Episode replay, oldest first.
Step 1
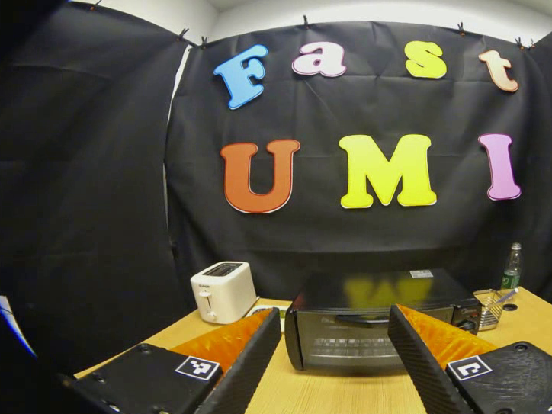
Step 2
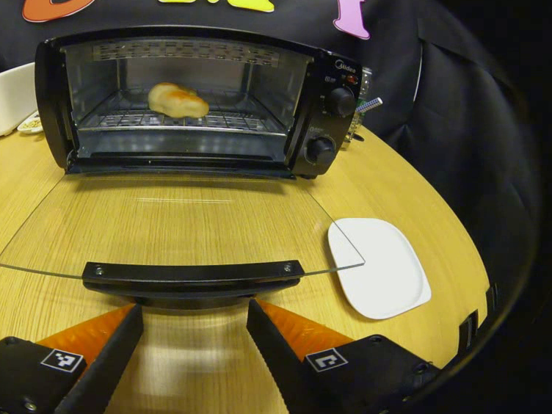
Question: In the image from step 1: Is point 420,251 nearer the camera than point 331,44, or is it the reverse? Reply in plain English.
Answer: Between point 420,251 and point 331,44, the lens is nearest to point 420,251.

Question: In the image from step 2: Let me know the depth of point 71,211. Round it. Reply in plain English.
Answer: In camera coordinates, point 71,211 has a depth of 16 cm.

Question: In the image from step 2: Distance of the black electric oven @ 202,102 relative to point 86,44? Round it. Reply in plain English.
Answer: The straight-line distance between point 86,44 and the black electric oven @ 202,102 is 14 cm.

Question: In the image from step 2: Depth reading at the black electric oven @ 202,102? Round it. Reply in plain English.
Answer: Measured from the camera, the black electric oven @ 202,102 is 22 cm away.

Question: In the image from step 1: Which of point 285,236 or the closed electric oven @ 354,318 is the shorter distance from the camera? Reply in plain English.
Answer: Weighing point 285,236 against the closed electric oven @ 354,318 for camera distance, the nearer is the closed electric oven @ 354,318.

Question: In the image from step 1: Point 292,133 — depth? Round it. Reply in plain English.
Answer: The camera is separated from point 292,133 by 85 cm.

